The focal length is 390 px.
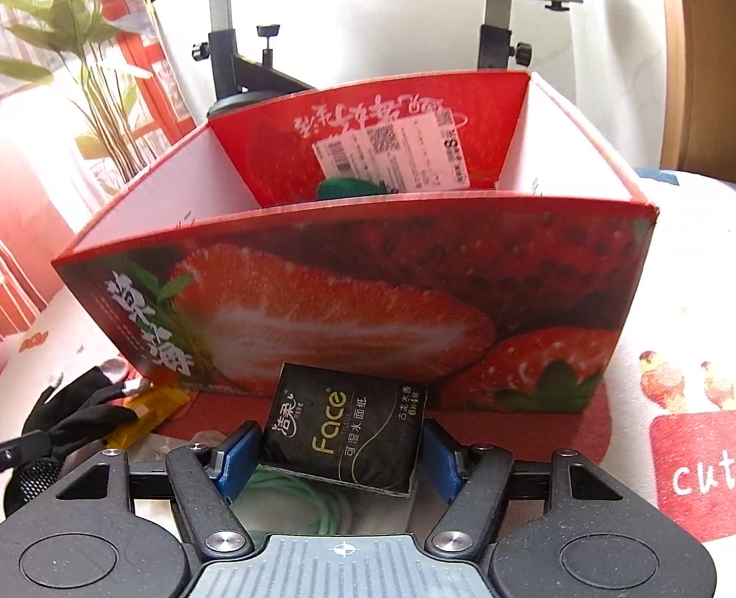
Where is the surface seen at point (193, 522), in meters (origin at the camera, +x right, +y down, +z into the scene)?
(-0.034, 0.044, 0.061)

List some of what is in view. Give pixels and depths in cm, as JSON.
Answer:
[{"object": "strawberry box", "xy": [358, 308], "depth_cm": 15.3}]

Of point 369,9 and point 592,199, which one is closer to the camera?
point 592,199

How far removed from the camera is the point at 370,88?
0.287 m

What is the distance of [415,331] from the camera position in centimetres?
15.7

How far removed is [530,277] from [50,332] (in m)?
0.500

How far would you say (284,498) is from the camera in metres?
0.174

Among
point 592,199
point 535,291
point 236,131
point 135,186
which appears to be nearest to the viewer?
point 592,199

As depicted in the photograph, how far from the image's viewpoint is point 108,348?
303 mm

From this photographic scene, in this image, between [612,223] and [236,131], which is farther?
[236,131]

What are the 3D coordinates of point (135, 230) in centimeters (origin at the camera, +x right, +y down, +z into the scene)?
(-16.6, -5.4, 24.0)

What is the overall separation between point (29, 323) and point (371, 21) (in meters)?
1.002

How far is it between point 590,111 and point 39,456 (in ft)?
3.708

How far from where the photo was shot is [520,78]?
0.254m

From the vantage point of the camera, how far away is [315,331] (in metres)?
0.169

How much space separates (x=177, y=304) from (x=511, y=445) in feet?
0.597

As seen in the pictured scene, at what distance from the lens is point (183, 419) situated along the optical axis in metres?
0.229

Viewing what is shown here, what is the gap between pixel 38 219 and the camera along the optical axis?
391mm
